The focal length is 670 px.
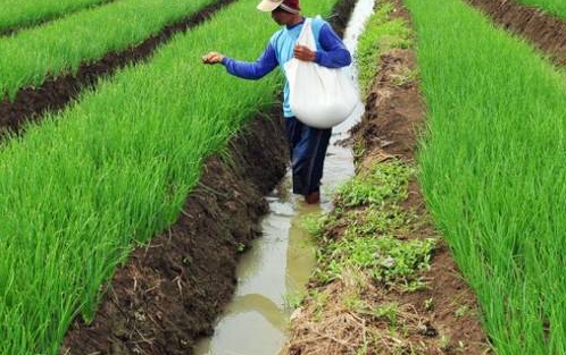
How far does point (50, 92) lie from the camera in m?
5.46

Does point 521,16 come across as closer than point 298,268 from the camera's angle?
No

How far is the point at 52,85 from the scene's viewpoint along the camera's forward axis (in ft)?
18.1

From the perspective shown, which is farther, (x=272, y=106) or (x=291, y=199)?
(x=272, y=106)

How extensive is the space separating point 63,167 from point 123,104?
3.71ft

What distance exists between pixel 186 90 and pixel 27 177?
5.55ft

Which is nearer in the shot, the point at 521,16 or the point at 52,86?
the point at 52,86

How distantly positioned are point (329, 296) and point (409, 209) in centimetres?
79

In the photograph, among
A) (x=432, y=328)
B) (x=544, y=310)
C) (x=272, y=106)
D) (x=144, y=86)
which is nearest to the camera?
(x=544, y=310)

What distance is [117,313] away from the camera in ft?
7.64

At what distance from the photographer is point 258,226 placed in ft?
12.8

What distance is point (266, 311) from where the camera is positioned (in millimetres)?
3106

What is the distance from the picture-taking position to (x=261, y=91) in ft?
15.9

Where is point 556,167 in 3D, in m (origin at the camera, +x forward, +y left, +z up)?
(2.80, -1.15, 0.04)

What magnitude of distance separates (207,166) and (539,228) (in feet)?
6.23

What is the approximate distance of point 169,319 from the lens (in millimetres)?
2634

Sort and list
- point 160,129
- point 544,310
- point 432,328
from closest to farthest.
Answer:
point 544,310 → point 432,328 → point 160,129

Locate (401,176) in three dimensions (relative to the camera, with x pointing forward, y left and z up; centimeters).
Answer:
(373, -66, 1)

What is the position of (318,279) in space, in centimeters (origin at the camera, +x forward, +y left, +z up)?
(311, -17, -47)

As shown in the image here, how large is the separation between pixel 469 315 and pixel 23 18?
7.28 meters

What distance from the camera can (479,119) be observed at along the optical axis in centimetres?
342

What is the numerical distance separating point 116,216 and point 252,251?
1.23 metres

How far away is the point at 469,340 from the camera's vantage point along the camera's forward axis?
7.22ft
